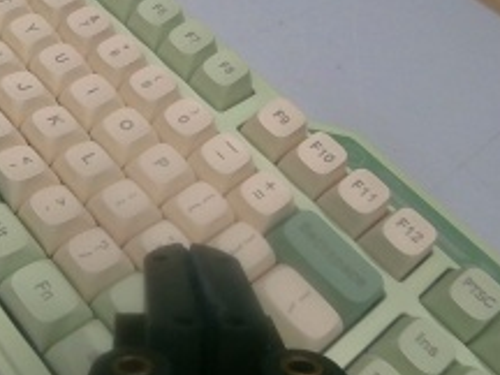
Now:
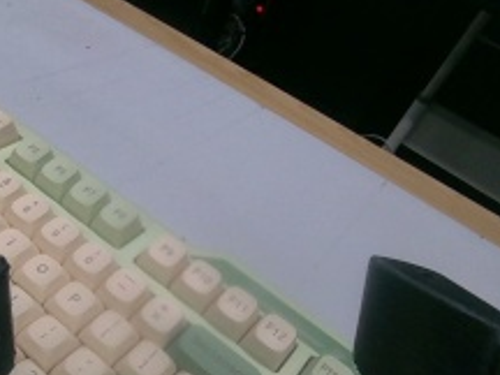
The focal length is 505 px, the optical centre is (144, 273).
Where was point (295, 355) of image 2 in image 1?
[428, 263]
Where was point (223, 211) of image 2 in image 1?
[351, 87]
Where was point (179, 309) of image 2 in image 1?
[288, 189]
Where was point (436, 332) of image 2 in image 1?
on the gripper
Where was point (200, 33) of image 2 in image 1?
out of view
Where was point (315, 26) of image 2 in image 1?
out of view
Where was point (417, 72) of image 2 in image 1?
out of view
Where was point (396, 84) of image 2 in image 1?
out of view
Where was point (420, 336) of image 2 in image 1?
on the gripper
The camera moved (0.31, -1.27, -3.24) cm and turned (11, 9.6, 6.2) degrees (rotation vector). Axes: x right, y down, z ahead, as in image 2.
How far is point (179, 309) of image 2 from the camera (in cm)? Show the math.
Match in image 1: (288, 189)
Lens distortion: small
Corrected for the turn = (288, 189) rotated by (-11, -9.6, -6.2) degrees = (194, 278)
Disparity in y = 278 - 309 = -31 px
Pixels from centre = 278 - 273 = 5 px
Depth = (focal length * move down - pixels from centre * move ahead) / disparity = (505 * (-1.27) - 5 * (-3.24)) / (-31) = (-641.35 - (-16.2)) / (-31) = -625.15 / (-31) = 20.2 cm
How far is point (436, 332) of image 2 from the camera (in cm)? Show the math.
Match in image 1: it moves with the camera, so can't triangulate
Estimated depth ≈ 8.0 cm
